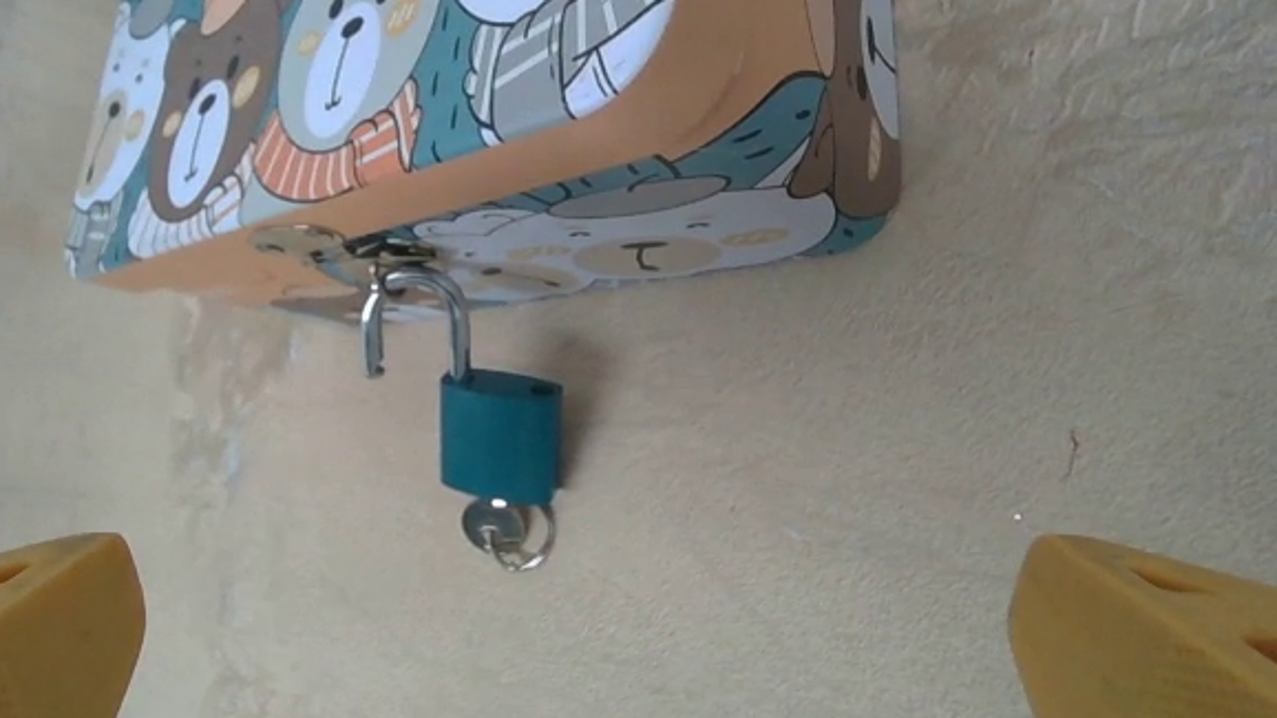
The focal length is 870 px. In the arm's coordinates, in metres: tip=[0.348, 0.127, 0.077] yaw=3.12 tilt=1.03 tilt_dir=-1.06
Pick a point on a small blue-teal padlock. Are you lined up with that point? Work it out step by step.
Small blue-teal padlock: at (500, 418)
Where the gripper would land if lowered vertically: (838, 595)
Error right in the picture ~ -0.057 m
Error up in the picture ~ 0.034 m
Picture right, in the arm's axes = (cos(yaw), sin(yaw)) = (cos(3.12), sin(3.12)) = (-1.000, 0.022)
Picture up, in the arm's axes = (-sin(yaw), cos(yaw)) = (-0.022, -1.000)
Move = error right * picture right + error up * picture up = -0.057 * (-1.000, 0.022) + 0.034 * (-0.022, -1.000) = (0.056, -0.035) m
New position = tip + move = (0.348, 0.127) + (0.056, -0.035) = (0.404, 0.092) m
Distance to move = sqrt(0.056**2 + (-0.035)**2) = 0.066 m
Lined up (within 0.02 m)? 0.066 >= 0.02, so no
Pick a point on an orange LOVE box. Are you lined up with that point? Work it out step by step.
Orange LOVE box: at (520, 16)
Where the gripper would land if lowered vertically: (838, 595)
Error right in the picture ~ 0.001 m
Error up in the picture ~ 0.069 m
Picture right, in the arm's axes = (cos(yaw), sin(yaw)) = (cos(3.12), sin(3.12)) = (-1.000, 0.022)
Picture up, in the arm's axes = (-sin(yaw), cos(yaw)) = (-0.022, -1.000)
Move = error right * picture right + error up * picture up = 0.001 * (-1.000, 0.022) + 0.069 * (-0.022, -1.000) = (-0.003, -0.069) m
New position = tip + move = (0.348, 0.127) + (-0.003, -0.069) = (0.345, 0.058) m
Distance to move = sqrt((-0.003)**2 + (-0.069)**2) = 0.069 m
Lined up (within 0.02 m)? 0.069 >= 0.02, so no
